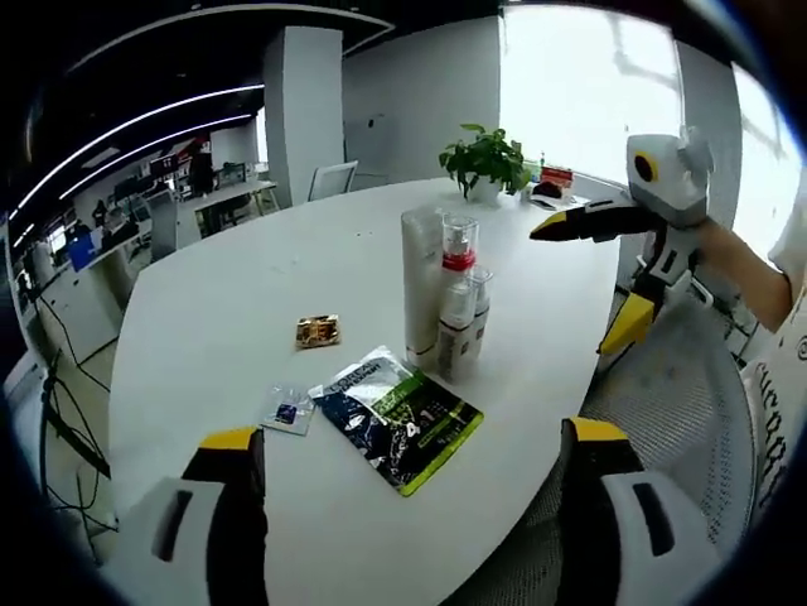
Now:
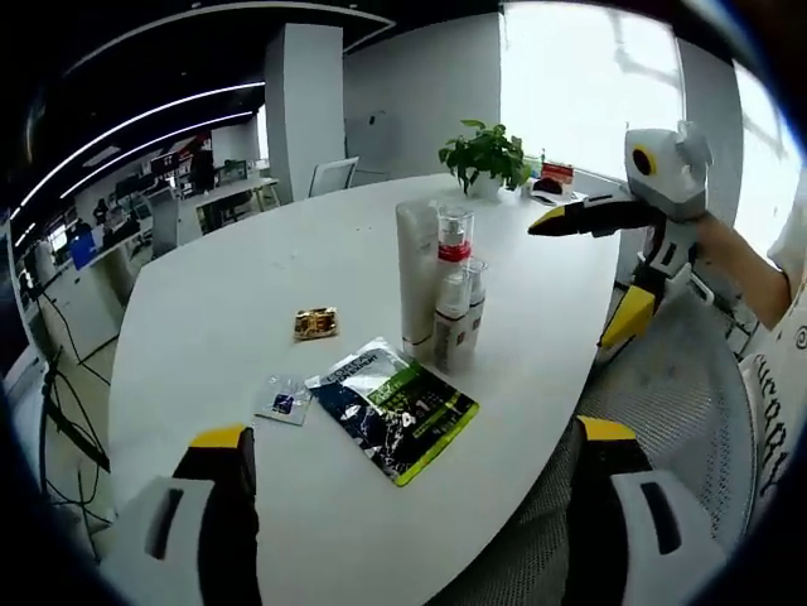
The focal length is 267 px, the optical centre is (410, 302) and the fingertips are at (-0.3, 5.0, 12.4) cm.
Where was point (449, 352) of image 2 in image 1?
[453, 362]
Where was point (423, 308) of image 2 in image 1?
[427, 317]
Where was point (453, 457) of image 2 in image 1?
[459, 464]
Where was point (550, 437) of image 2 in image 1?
[553, 445]
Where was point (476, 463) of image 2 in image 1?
[480, 472]
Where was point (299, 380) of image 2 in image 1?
[302, 390]
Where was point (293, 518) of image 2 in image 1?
[299, 527]
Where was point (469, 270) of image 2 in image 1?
[473, 280]
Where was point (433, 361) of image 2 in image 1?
[436, 370]
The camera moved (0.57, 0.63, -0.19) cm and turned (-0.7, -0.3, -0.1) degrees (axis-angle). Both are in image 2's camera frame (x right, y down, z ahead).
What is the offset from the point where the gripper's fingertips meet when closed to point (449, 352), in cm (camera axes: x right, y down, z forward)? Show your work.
Same point in image 1: (453, 362)
Lens distortion: small
Corrected for the turn = (453, 362) rotated by (0.7, 0.3, 0.1) degrees = (454, 359)
Disparity in y = 359 − 352 = 7 px, too small to triangulate
Estimated depth ≈ 27.8 cm
Right of the camera ≈ 4.2 cm
Down from the camera ≈ 5.3 cm
From the fingertips = (right, down, depth) − fingertips = (4.2, 5.3, 27.8) − (-0.3, 5.0, 12.4) = (4.5, 0.3, 15.4) cm
Between the fingers? no
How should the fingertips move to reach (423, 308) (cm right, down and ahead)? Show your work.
Same point in image 1: (427, 317)
Lens distortion: small
Corrected for the turn = (427, 317) rotated by (0.7, 0.3, 0.1) degrees = (428, 314)
Disparity in y = 314 − 308 = 6 px, too small to triangulate
Estimated depth ≈ 26.7 cm
Right of the camera = (x − centre x) × depth / focal length = (423 − 410) × 26.7 / 267 = 1.3 cm
Down from the camera = (y − centre y) × depth / focal length = (308 − 302) × 26.7 / 267 = 0.6 cm
From the fingertips = (right, down, depth) − fingertips = (1.3, 0.6, 26.7) − (-0.3, 5.0, 12.4) = (1.6, -4.4, 14.3) cm
Between the fingers? no
